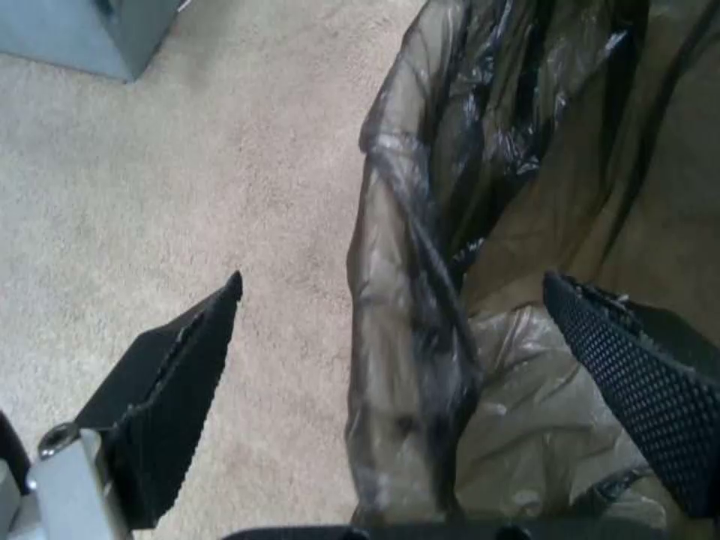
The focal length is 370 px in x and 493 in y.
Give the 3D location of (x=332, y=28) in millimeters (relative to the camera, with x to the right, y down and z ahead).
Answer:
(-32, -245, 484)

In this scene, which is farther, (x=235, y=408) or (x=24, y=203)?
(x=24, y=203)

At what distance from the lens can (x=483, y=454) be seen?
0.920 ft

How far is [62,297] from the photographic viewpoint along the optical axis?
1.211 feet

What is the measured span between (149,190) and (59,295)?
0.117m

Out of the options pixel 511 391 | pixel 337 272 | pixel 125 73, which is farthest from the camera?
pixel 125 73

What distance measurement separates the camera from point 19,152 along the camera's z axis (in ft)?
1.416

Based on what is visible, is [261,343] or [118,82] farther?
[118,82]

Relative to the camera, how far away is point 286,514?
0.963 feet

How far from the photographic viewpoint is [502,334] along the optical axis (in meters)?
0.311

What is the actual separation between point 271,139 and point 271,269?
126 mm

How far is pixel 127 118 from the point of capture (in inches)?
17.50

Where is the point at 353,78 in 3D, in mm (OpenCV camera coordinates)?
(-4, -182, 454)

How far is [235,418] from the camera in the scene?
0.322 meters

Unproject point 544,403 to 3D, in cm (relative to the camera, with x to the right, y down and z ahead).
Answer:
(14.8, 7.6, 29.0)

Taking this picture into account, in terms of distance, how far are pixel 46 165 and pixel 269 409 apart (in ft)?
1.154

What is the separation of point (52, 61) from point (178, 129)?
20.5cm

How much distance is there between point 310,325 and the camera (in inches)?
13.72

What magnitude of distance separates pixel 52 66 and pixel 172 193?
0.843 ft

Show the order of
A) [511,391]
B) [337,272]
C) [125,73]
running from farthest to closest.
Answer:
[125,73]
[337,272]
[511,391]

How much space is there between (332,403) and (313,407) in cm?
1.7

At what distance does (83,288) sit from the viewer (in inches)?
14.59

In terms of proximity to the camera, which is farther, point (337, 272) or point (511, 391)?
point (337, 272)
